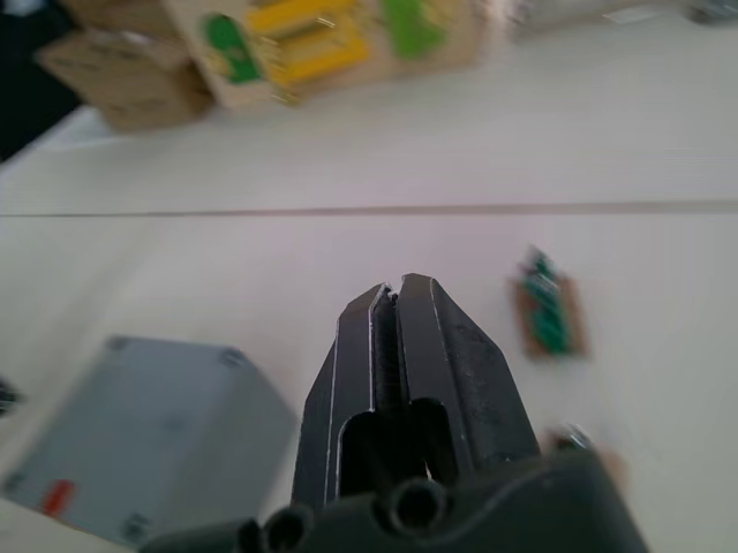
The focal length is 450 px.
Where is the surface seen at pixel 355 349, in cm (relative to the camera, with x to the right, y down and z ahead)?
(-0.2, 1.2, 7.4)

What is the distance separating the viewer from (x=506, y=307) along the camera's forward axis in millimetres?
203

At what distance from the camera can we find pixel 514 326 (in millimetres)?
196

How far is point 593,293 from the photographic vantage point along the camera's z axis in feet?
0.671

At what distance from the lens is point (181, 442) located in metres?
0.157

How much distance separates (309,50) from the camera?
16.69 inches

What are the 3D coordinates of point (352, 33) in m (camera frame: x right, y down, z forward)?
(-0.015, -0.217, 0.406)

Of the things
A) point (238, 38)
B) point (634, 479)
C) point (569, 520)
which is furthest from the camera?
point (238, 38)

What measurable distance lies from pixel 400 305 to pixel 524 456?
0.033 meters

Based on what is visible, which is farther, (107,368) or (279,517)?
(107,368)

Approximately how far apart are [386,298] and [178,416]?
4.62 inches

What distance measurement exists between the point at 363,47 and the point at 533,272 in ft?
0.976

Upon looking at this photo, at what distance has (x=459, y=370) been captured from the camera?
64mm

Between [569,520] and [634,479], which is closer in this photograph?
[569,520]

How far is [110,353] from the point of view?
194 mm

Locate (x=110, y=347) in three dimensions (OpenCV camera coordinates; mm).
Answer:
(-113, 32, 197)

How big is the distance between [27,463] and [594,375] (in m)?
0.218

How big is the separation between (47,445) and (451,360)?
176mm

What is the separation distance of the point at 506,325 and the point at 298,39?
0.351 metres

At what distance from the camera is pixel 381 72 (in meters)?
0.422

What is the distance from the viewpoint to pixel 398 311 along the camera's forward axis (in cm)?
7.9

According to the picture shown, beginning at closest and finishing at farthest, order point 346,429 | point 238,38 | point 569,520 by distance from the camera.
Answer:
point 569,520 → point 346,429 → point 238,38

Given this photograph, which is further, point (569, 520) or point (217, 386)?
point (217, 386)
